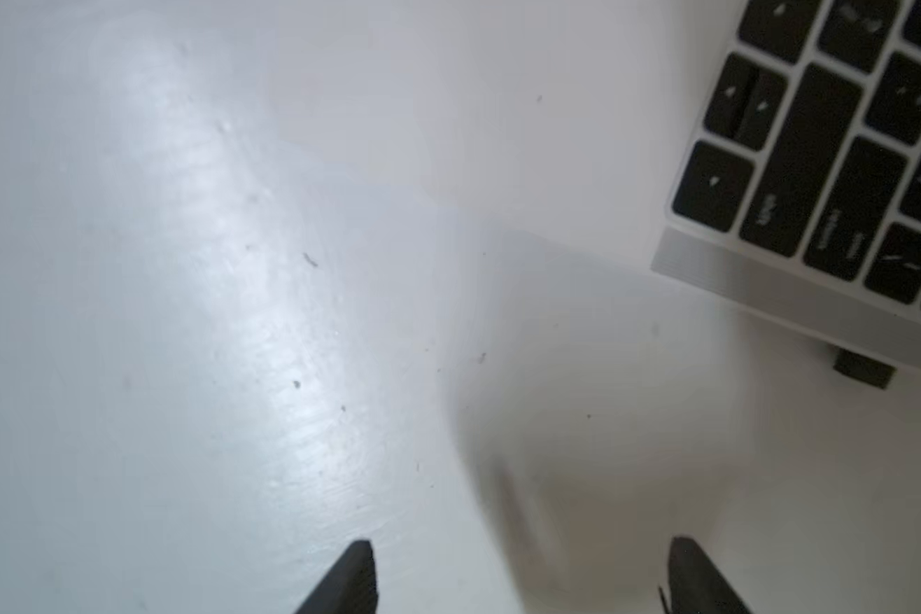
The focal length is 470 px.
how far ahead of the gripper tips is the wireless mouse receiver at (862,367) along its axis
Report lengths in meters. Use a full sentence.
Along where the gripper points, the separation between its tips and the wireless mouse receiver at (862,367) is 0.054m.
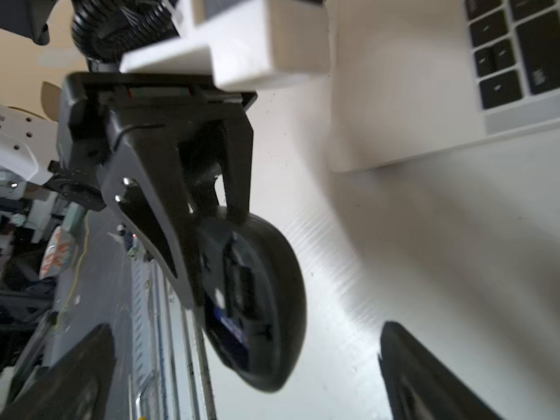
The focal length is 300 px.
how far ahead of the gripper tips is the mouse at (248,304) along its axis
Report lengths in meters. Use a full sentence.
Along where the gripper points, the separation between its tips and the mouse at (248,304) is 0.012m.
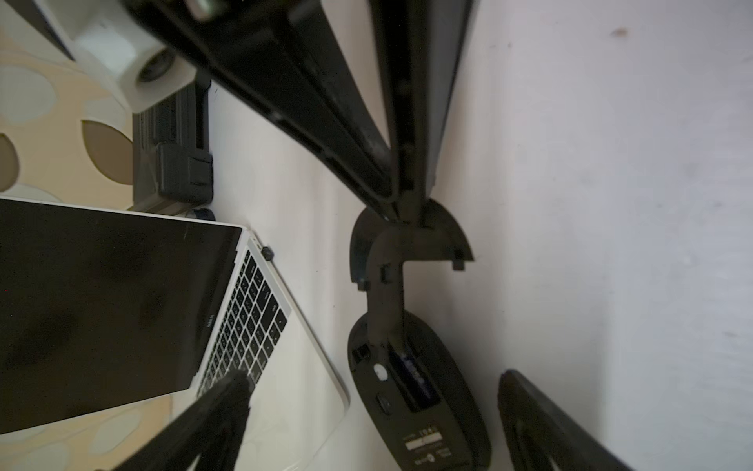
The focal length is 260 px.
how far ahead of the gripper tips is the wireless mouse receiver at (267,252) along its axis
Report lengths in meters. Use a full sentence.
Along where the gripper points, the separation between its tips and the wireless mouse receiver at (267,252) is 0.169m.
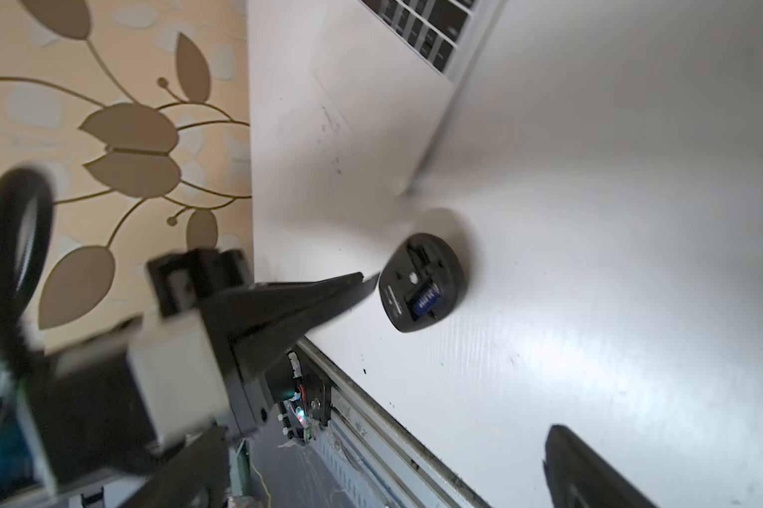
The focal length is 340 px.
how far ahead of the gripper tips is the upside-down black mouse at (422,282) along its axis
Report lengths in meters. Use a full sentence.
Along where the gripper points, the separation between its tips and the upside-down black mouse at (422,282) is 0.130m.
